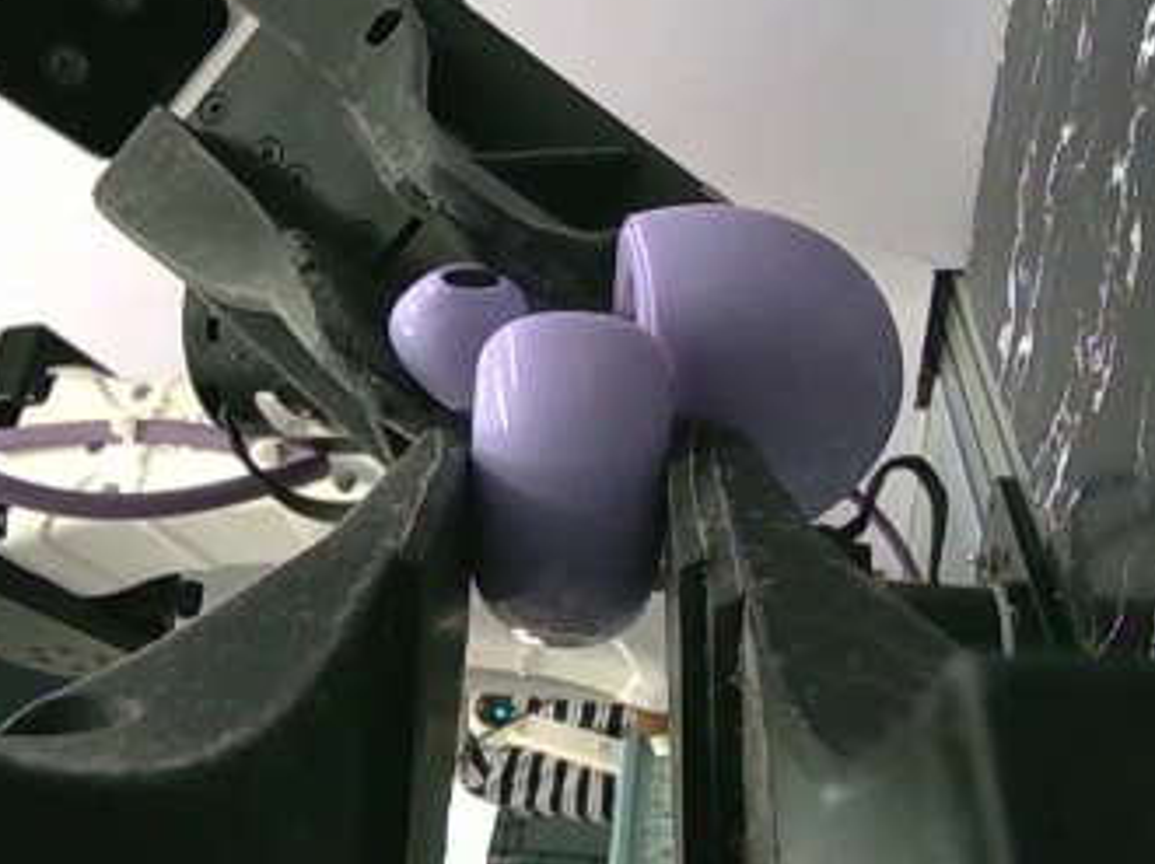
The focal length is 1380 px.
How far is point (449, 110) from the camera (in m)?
0.234
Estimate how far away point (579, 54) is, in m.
0.779
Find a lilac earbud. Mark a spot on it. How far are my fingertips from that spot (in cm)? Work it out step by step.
Where the fingertips would meet: at (578, 448), depth ≈ 14.9 cm
Lilac earbud: at (460, 306), depth ≈ 15.0 cm
Ahead = object depth − fingertip depth = 15.0 − 14.9 = 0.1 cm
Right of the fingertips ≈ -1.3 cm
Down from the fingertips ≈ -1.5 cm
Distance = √(ahead² + right² + down²) = √(0.1² + (-1.3)² + (-1.5)²) = 2.0 cm
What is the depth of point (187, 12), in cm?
27.2
